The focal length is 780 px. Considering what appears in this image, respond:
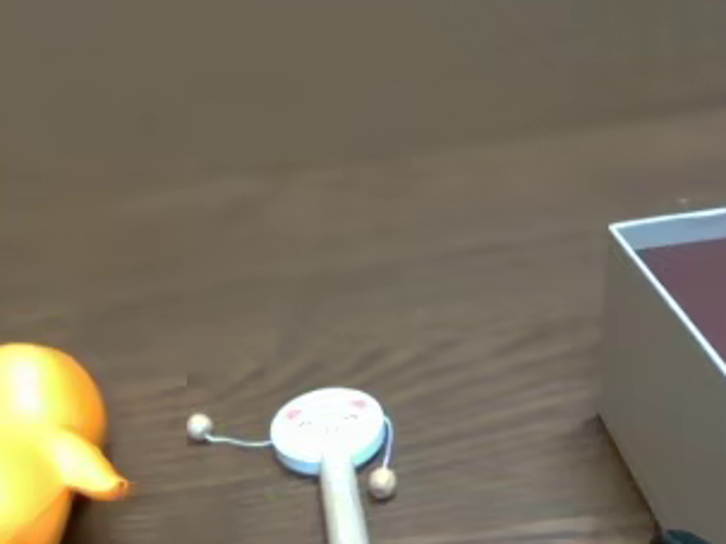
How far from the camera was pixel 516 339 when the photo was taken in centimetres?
39.3

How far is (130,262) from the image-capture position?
1.671 ft

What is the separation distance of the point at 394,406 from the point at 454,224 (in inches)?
6.71

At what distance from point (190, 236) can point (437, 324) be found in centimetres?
20.4

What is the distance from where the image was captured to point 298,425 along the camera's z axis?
0.339 m

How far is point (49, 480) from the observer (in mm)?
258

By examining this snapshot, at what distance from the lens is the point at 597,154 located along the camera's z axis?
55.9 centimetres

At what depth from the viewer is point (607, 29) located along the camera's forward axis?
57.7 cm

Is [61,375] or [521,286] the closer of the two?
[61,375]

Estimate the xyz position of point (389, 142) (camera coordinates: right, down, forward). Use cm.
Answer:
(1.8, -9.8, 60.2)

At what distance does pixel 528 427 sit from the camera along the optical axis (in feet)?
1.115

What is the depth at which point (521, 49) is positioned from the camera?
0.577 metres

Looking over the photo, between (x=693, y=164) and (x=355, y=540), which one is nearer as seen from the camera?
(x=355, y=540)

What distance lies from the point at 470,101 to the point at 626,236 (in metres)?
0.321

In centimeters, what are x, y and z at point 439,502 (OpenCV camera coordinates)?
(2.9, 9.0, 30.9)

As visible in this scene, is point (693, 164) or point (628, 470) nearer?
point (628, 470)

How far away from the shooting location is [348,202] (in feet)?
1.781

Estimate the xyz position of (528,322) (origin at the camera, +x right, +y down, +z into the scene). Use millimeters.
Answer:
(81, 26, 403)

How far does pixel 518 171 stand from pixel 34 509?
1.320 ft

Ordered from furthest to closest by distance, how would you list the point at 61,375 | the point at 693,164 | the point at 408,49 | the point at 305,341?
the point at 408,49 → the point at 693,164 → the point at 305,341 → the point at 61,375

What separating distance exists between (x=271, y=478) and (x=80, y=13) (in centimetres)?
37.3

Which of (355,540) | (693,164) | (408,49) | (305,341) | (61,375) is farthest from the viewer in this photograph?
(408,49)

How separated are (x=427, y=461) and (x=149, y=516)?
0.389 feet
